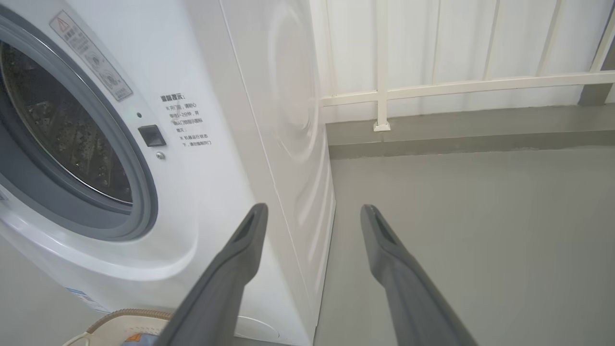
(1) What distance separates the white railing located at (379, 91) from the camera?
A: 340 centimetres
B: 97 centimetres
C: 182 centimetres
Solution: B: 97 centimetres
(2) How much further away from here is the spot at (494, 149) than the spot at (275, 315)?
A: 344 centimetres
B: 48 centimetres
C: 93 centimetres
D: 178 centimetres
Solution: B: 48 centimetres
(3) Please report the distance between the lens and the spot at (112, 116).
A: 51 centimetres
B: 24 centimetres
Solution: B: 24 centimetres
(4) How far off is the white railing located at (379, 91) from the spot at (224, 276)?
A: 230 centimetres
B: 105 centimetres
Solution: B: 105 centimetres
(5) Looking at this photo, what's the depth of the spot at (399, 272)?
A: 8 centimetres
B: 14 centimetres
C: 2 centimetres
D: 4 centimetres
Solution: A: 8 centimetres
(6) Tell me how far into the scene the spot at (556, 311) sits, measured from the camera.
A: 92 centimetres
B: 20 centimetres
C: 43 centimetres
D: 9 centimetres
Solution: C: 43 centimetres
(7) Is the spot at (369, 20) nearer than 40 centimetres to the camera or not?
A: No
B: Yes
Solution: A: No
